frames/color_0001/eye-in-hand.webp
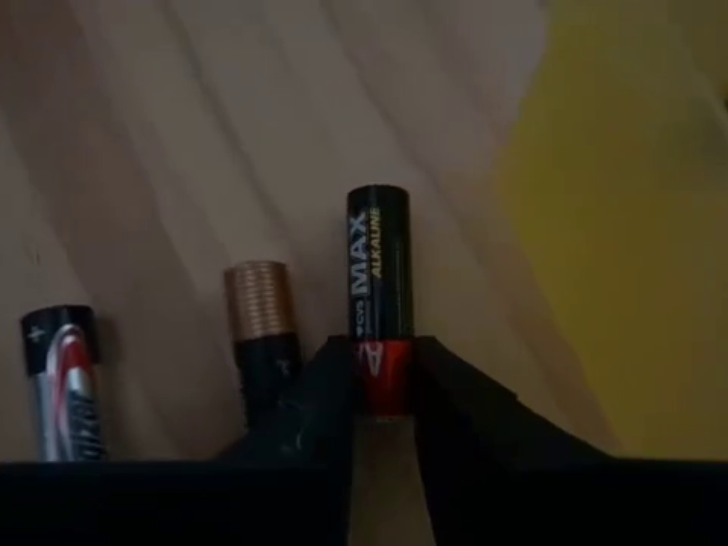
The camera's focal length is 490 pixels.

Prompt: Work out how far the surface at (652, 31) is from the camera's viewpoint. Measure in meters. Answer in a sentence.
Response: Measured from the camera, the surface at (652, 31) is 0.140 m away.

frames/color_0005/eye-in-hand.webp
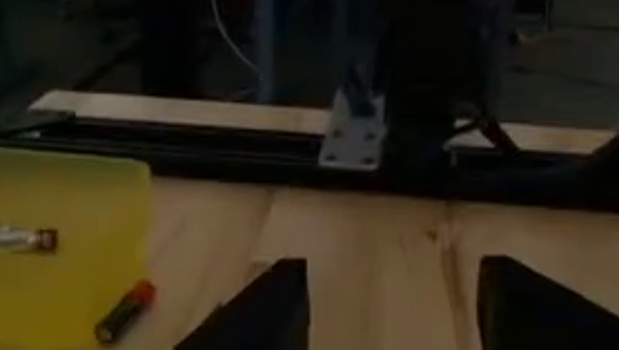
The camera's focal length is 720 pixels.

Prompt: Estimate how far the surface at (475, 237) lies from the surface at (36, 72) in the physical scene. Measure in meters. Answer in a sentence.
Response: The surface at (36, 72) and the surface at (475, 237) sit about 3.072 m from each other.

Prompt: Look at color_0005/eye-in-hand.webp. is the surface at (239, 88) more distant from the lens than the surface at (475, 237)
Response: yes

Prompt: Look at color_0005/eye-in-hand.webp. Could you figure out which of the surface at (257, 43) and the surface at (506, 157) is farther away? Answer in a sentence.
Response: Depth comparison of the surface at (257, 43) and the surface at (506, 157): the farther is the surface at (257, 43).

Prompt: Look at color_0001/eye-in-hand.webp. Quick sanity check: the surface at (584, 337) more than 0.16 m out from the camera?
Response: no

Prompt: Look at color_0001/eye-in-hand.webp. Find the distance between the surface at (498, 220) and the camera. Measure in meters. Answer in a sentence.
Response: The photo places the surface at (498, 220) at a depth of 0.122 m.

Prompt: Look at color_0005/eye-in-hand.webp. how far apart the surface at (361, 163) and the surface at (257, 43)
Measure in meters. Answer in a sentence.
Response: The distance separating the surface at (361, 163) and the surface at (257, 43) is roughly 2.463 m.

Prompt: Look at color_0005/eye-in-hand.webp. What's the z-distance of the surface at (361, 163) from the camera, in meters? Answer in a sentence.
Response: The distance from the camera to the surface at (361, 163) comes out to 0.609 m.

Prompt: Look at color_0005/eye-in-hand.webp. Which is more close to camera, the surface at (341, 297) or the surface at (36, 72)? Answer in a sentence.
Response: Of the surface at (341, 297) and the surface at (36, 72), the camera is closer to the surface at (341, 297).

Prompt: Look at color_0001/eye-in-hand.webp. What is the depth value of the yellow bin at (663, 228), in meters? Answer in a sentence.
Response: Seen from the camera, the yellow bin at (663, 228) lies at a depth of 0.125 m.

